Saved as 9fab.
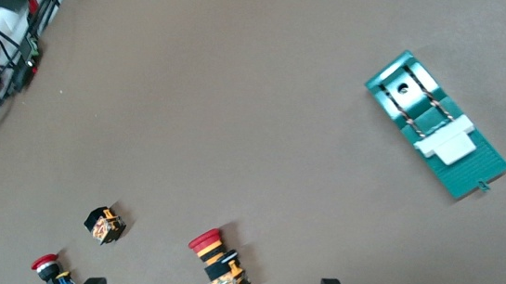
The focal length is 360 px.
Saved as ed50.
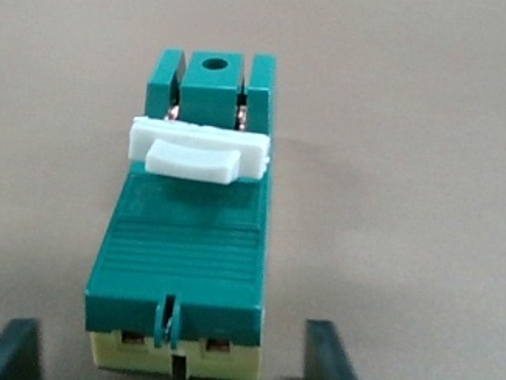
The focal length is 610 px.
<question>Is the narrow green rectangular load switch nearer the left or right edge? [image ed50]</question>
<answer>left</answer>
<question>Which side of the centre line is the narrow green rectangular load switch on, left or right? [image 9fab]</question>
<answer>right</answer>
